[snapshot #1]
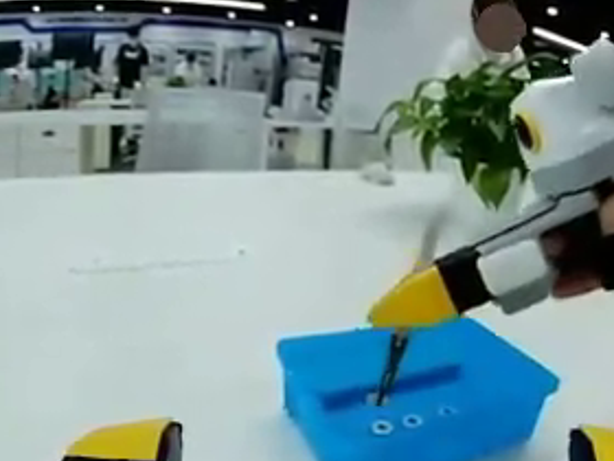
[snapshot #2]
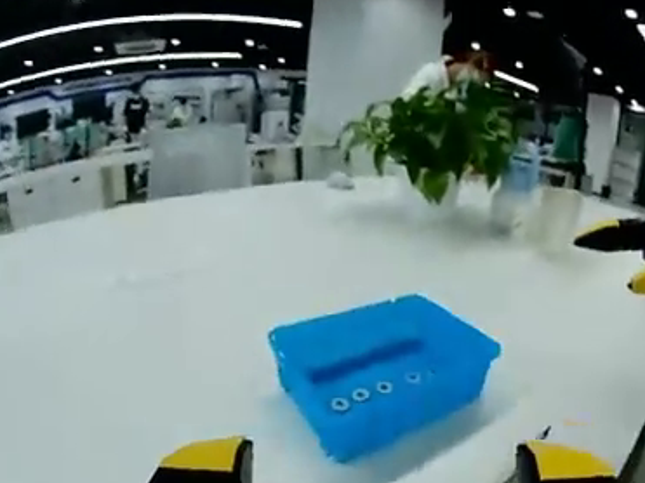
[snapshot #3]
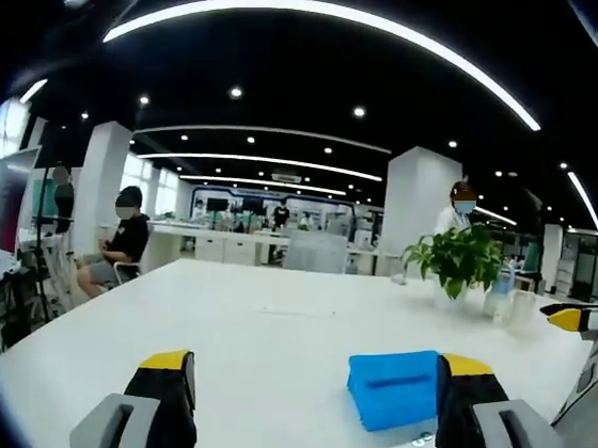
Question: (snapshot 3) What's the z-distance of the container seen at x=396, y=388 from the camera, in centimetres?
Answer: Close to 25.5 centimetres.

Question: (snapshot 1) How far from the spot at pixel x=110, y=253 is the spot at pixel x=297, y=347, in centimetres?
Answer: Estimated: 37.8 centimetres.

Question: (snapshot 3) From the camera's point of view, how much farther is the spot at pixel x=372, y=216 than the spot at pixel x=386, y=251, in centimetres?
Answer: Close to 141.6 centimetres.

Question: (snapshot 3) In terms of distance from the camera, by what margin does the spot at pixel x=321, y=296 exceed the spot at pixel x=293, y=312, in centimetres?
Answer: Something like 17.4 centimetres.

